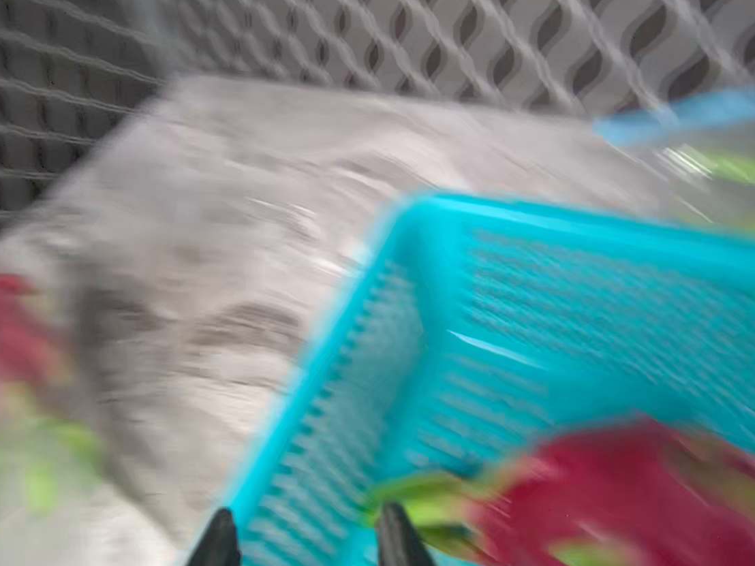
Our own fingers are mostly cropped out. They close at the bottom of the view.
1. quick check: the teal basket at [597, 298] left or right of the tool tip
Right, that's it.
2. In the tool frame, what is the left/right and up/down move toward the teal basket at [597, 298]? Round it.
The gripper should go 7 in right and 2 in down.
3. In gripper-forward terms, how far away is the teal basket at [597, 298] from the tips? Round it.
The teal basket at [597, 298] is 7 in ahead.
